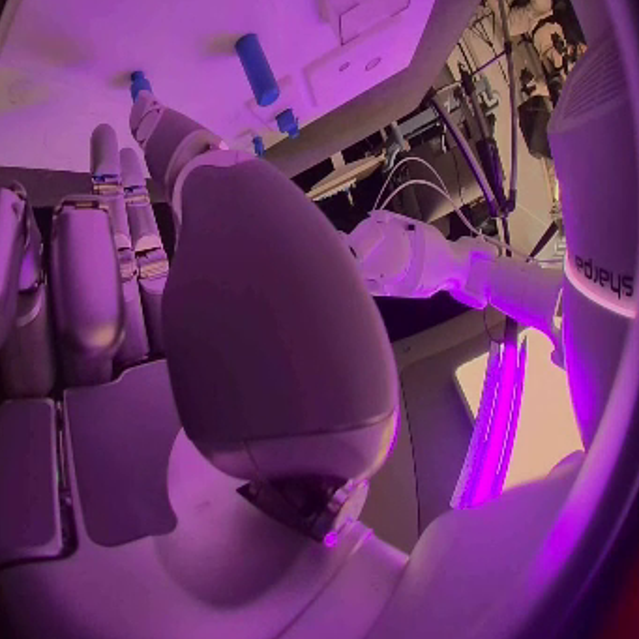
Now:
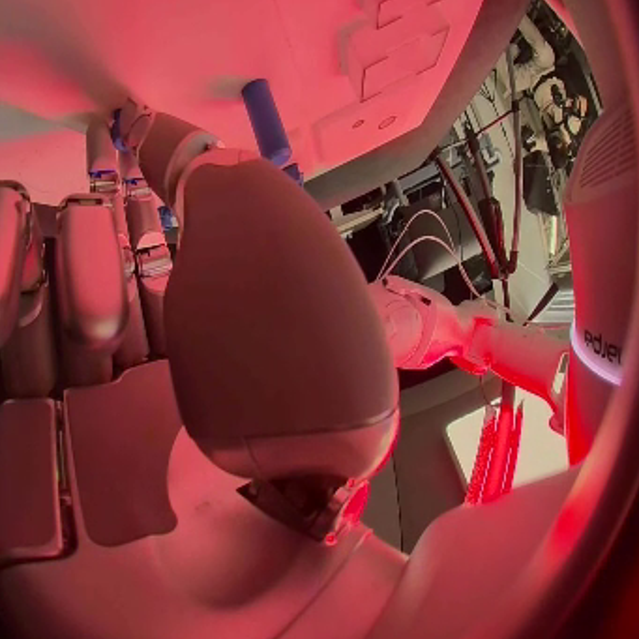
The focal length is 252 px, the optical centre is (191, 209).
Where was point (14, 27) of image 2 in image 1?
[46, 14]
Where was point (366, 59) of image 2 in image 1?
[341, 7]
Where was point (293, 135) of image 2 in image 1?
[284, 82]
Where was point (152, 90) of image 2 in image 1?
[161, 54]
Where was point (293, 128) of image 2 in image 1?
[284, 75]
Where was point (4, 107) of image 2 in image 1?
[35, 84]
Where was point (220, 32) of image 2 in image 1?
[214, 0]
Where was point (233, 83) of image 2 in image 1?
[226, 40]
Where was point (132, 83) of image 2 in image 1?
[143, 49]
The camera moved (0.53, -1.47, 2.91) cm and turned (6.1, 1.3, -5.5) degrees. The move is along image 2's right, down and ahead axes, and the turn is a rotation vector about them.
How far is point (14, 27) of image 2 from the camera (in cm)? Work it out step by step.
Match in image 1: (46, 14)
Lens distortion: too large to triangulate
Depth by eye ~ 8.1 cm
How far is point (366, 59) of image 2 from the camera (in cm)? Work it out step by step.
Match in image 1: (341, 7)
Lens distortion: too large to triangulate
Depth by eye ~ 12.2 cm
